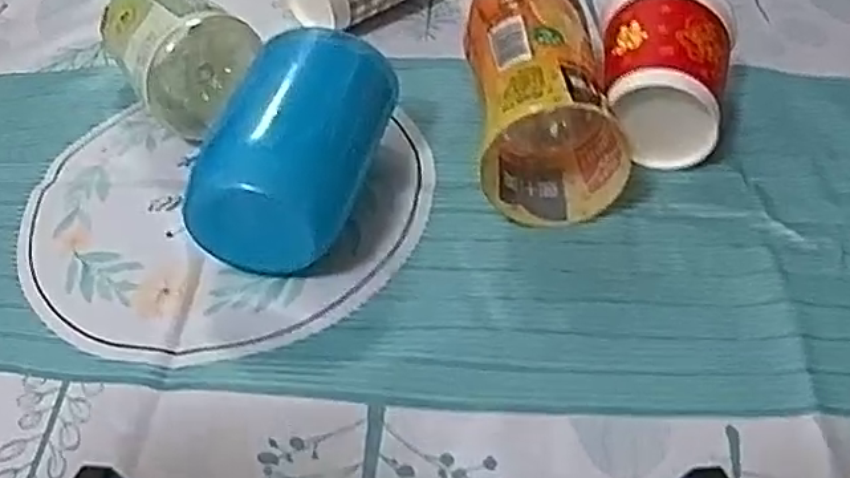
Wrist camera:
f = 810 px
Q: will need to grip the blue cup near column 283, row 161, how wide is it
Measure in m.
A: My estimate is 0.069 m.
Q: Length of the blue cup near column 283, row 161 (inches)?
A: Roughly 4.4 in.
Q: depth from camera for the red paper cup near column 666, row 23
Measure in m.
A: Estimated at 0.349 m.
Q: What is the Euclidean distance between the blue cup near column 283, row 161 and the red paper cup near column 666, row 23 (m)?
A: I get 0.186 m.
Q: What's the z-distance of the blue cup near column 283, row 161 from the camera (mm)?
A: It's 310 mm away.
